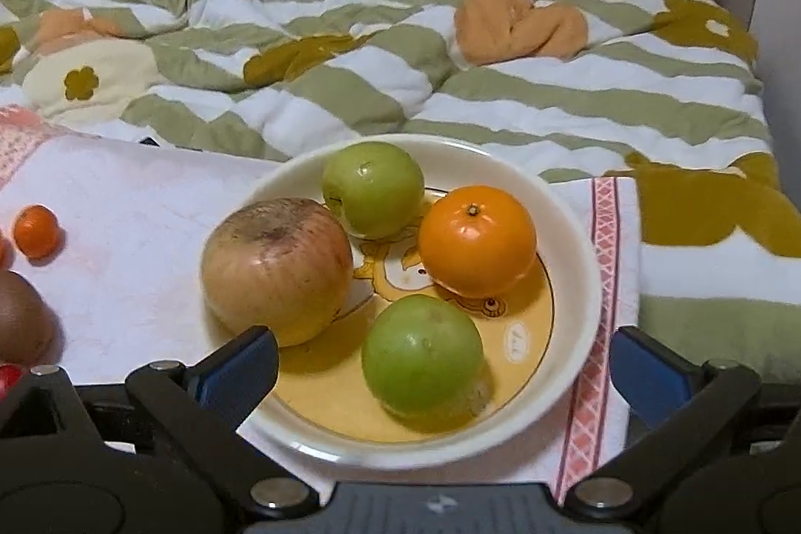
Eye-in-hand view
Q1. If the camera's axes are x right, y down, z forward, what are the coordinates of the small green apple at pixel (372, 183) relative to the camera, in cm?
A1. -3.4, -1.0, 28.4

